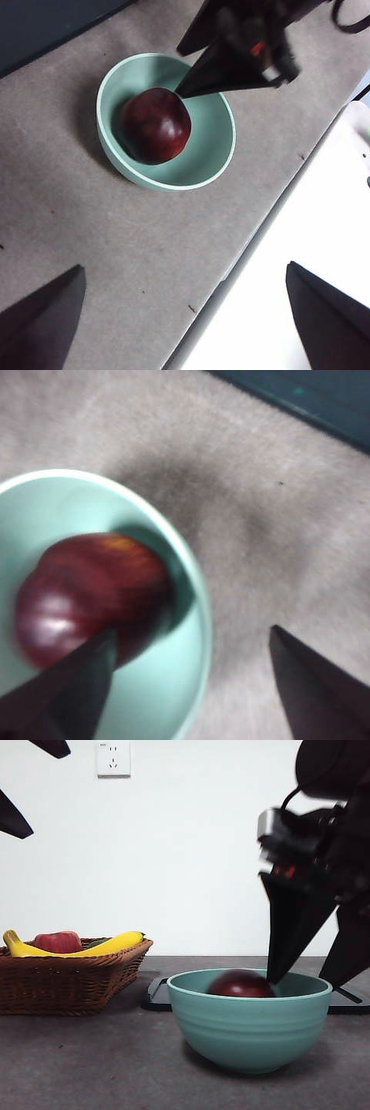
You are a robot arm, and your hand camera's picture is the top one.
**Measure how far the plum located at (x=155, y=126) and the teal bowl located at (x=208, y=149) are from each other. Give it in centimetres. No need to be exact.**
Around 7 cm

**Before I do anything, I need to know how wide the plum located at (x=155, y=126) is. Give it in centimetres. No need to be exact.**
Around 6 cm

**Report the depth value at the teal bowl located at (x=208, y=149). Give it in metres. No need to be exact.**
Around 0.33 m

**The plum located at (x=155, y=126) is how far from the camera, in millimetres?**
Around 280 mm

